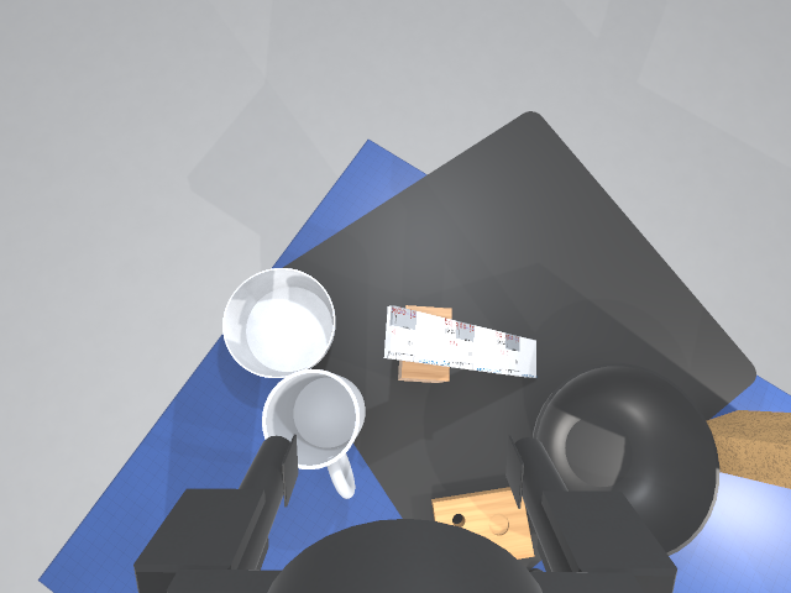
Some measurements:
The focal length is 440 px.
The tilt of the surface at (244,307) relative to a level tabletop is 80°.
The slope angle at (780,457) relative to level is 90°.
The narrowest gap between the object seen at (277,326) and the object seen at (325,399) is 0.5 centimetres.
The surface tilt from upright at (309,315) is 90°.
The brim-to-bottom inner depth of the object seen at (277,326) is 4.8 centimetres.
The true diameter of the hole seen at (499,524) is 2.0 centimetres.
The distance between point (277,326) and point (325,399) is 9.4 centimetres.
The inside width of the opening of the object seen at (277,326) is 10.5 centimetres.
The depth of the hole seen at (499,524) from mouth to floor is 0.3 centimetres.
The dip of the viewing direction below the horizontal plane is 78°.
